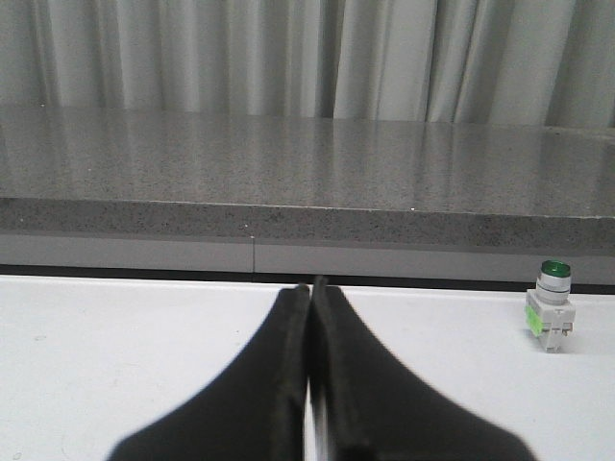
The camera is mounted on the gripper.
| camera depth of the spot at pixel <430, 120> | 43.5 inches |
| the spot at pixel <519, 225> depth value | 20.2 inches |
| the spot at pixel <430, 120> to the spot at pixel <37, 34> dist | 36.0 inches |
